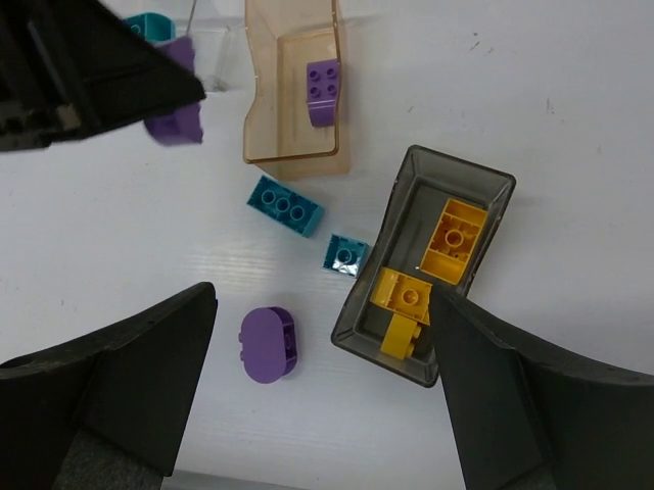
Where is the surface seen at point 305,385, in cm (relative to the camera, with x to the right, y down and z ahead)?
(-2.8, 12.7, 35.6)

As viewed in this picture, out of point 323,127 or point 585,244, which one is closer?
point 585,244

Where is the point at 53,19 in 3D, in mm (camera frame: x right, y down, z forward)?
(-112, -88, 158)

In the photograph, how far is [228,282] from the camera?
1.258 feet

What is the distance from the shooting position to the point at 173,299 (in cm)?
12.4

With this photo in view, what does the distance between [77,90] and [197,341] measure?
4.66 inches

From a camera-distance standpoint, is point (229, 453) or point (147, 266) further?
point (147, 266)

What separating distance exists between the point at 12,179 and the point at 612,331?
0.62m

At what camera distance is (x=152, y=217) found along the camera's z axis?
1.348 feet

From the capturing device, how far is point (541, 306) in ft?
1.05

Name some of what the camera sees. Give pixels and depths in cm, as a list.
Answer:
- dark grey container [491,188]: 31.1 cm

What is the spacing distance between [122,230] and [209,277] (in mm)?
115

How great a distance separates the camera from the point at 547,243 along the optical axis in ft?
1.07

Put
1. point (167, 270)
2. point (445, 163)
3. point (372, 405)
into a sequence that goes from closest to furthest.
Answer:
point (445, 163) < point (372, 405) < point (167, 270)

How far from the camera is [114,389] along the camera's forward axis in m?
0.08

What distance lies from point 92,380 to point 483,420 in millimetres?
85

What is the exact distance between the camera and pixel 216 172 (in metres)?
0.40

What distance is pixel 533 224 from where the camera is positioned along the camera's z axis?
33.0 cm
